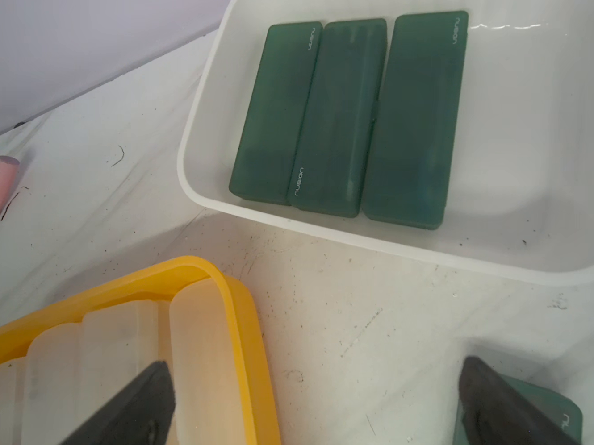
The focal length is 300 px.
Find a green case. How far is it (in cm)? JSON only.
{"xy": [288, 59], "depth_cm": 33.5}
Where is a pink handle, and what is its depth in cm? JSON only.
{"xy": [5, 163], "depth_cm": 45.3}
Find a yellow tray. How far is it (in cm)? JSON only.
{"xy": [157, 282], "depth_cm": 27.9}
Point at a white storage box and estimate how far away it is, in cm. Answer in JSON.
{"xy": [553, 168], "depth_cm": 25.4}
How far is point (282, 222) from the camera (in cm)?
24.0
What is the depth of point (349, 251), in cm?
29.2
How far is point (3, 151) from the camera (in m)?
0.526
